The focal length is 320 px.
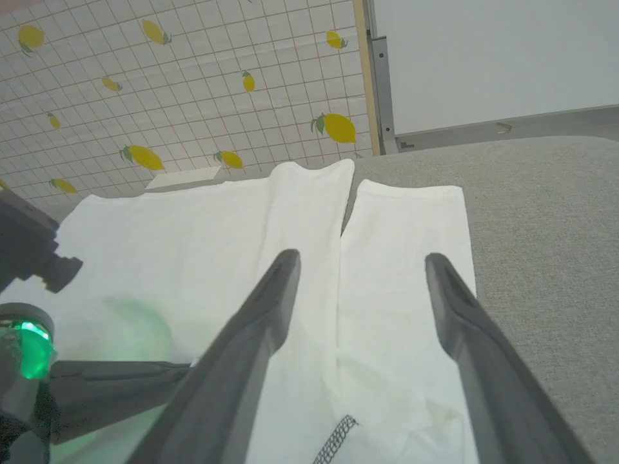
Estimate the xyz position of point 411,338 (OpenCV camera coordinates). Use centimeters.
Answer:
(6.5, 6.8, 19.6)

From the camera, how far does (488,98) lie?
0.914 metres

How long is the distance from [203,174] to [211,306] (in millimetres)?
805

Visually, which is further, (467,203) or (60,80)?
(60,80)

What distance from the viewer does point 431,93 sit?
36.70 inches

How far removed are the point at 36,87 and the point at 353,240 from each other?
1.086 metres

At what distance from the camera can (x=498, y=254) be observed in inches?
8.91

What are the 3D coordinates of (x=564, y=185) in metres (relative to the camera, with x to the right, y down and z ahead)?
(0.241, -0.044, 0.270)

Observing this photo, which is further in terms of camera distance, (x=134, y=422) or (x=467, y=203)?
(x=467, y=203)

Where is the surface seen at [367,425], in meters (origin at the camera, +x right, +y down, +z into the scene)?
(0.031, 0.104, 0.168)

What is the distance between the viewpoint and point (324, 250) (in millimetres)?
274

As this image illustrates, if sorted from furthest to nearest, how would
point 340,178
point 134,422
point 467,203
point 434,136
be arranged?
point 434,136
point 340,178
point 467,203
point 134,422

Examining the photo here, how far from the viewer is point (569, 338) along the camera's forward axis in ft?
0.559

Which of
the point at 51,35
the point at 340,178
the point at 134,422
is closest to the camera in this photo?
the point at 134,422

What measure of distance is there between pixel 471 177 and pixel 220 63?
72.8 cm

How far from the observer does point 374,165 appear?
37.8 centimetres

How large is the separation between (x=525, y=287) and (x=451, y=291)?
0.526 feet

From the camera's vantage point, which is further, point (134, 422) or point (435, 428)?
point (134, 422)

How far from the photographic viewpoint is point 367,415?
171mm

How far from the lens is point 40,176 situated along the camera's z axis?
113.7cm

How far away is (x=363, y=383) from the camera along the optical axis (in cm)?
18.4

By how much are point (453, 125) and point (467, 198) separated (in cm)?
83.3

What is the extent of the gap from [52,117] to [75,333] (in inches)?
38.60
